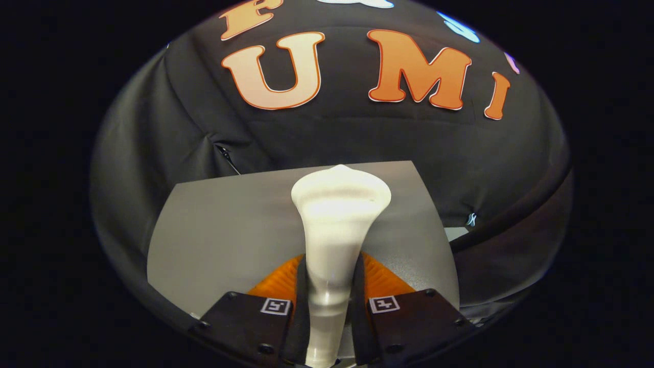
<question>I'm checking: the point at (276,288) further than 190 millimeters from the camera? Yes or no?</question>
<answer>No</answer>
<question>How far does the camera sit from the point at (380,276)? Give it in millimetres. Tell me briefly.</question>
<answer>Measured from the camera, the point at (380,276) is 94 millimeters away.</answer>
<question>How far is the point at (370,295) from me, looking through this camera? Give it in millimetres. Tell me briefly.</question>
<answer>The distance between the lens and the point at (370,295) is 73 millimeters.</answer>
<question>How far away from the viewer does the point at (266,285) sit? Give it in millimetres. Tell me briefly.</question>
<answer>In this image, the depth of the point at (266,285) is roughly 80 millimeters.</answer>
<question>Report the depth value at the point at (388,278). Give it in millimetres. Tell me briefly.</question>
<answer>The camera sees the point at (388,278) at a depth of 91 millimeters.</answer>
